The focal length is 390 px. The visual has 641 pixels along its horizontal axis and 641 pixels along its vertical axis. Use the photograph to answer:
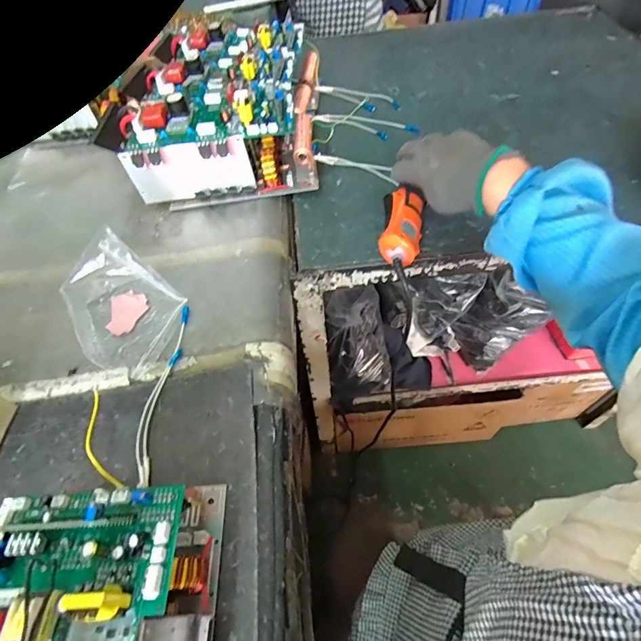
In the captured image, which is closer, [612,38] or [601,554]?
[601,554]

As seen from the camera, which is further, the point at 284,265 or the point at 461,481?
the point at 461,481

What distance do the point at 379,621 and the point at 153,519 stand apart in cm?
31.2

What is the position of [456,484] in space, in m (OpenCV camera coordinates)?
(0.364, 0.440, 1.032)

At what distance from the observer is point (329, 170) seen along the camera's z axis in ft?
2.04

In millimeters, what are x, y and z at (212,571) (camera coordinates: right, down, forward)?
(-86, 199, 305)

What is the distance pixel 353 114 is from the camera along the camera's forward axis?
0.73 metres

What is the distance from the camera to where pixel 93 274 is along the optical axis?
0.46 metres

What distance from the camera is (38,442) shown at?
15.32 inches

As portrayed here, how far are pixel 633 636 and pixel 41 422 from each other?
48.6 cm

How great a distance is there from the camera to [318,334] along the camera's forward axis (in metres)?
0.60

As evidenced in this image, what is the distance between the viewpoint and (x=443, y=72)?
848mm

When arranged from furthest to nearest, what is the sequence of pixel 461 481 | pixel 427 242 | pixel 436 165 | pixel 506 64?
pixel 461 481
pixel 506 64
pixel 427 242
pixel 436 165

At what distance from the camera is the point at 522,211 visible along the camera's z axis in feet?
1.13

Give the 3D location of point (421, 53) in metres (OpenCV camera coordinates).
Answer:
(0.242, -0.638, 0.920)

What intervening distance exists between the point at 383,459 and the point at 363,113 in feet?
2.75

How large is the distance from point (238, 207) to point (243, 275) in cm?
14.7

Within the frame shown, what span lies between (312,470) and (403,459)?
0.25 m

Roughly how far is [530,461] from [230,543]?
1.03 meters

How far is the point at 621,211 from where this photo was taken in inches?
21.49

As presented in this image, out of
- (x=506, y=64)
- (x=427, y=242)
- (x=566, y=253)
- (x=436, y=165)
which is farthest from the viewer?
(x=506, y=64)

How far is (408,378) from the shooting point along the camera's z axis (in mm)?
819
